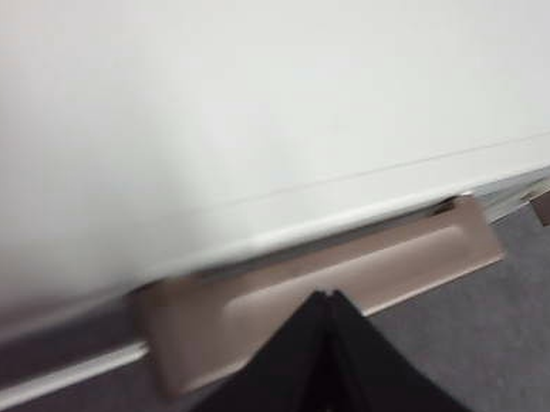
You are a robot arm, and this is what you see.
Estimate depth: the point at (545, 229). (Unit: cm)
I'd estimate 55.9cm.
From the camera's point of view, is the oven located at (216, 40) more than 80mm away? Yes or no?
Yes
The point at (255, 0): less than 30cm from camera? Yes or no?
Yes
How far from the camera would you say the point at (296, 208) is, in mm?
It's 179mm away.
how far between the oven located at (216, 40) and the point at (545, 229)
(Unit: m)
Looks like 0.456m.
